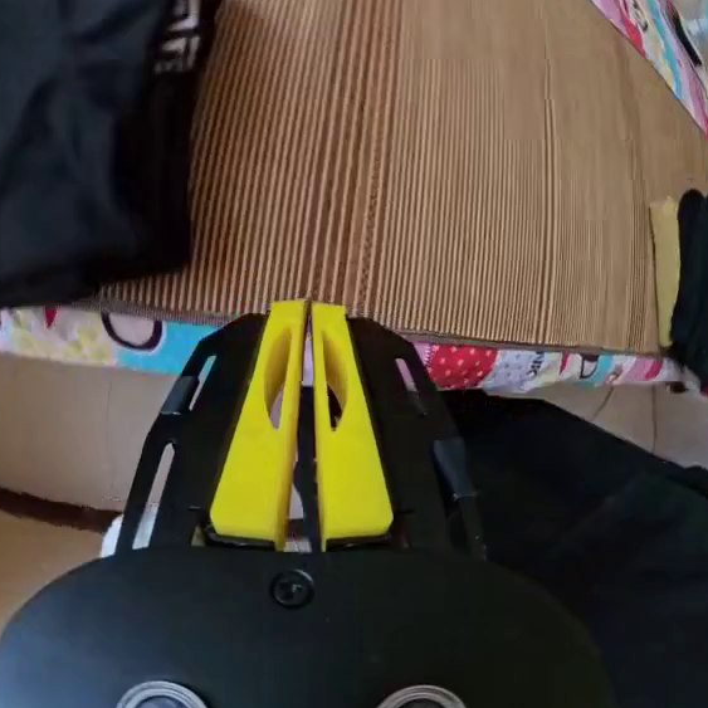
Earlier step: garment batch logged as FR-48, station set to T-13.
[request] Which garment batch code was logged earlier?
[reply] FR-48
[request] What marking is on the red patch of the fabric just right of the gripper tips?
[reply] white polka dots
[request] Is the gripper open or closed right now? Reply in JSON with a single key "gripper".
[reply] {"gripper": "closed"}
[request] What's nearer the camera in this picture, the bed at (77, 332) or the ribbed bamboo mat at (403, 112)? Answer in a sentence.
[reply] Looking at the bed at (77, 332) and the ribbed bamboo mat at (403, 112), what sits nearer the lens is the bed.
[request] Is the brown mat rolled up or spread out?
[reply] spread out
